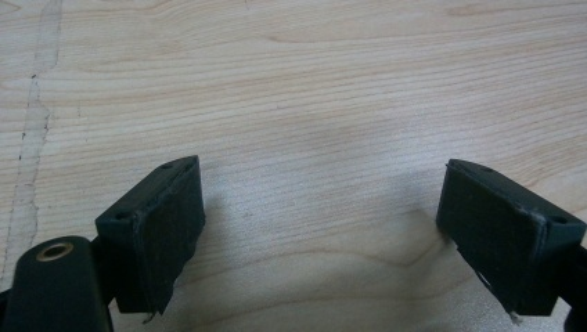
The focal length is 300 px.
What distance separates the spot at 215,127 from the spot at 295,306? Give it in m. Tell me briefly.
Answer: 0.088m
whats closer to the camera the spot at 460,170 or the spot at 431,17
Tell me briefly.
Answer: The spot at 460,170 is in front.
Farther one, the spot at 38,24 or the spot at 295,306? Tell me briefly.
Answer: Farther: the spot at 38,24
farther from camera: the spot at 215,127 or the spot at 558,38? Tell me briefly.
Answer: The spot at 558,38 is the farther one.
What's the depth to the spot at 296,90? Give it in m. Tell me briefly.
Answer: 0.157m, roughly.
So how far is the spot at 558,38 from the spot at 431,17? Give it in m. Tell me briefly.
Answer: Estimated: 0.078m.
